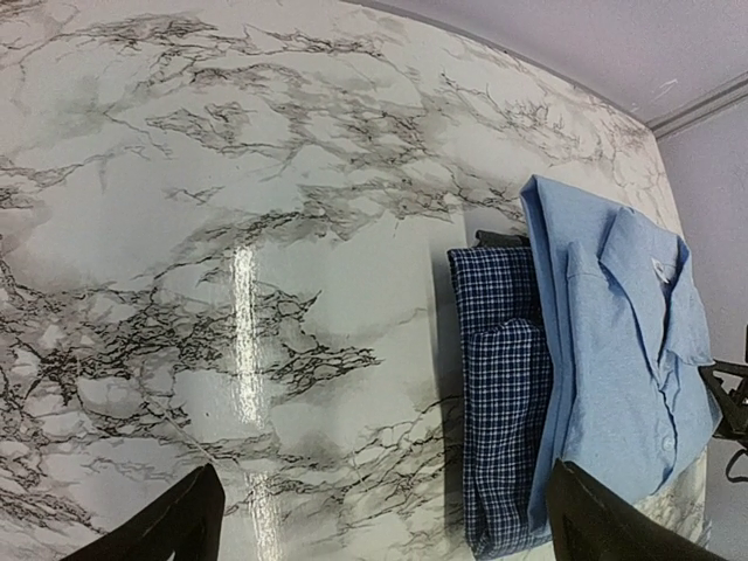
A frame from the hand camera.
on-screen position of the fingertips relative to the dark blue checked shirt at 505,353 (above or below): below
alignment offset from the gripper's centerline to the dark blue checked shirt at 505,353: 7.2 cm right, 4.1 cm down
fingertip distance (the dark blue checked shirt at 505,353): 15.0 cm
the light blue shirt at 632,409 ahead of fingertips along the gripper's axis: 10.0 cm
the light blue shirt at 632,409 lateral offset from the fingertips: 16.4 cm right
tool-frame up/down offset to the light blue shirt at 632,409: 7.5 cm down
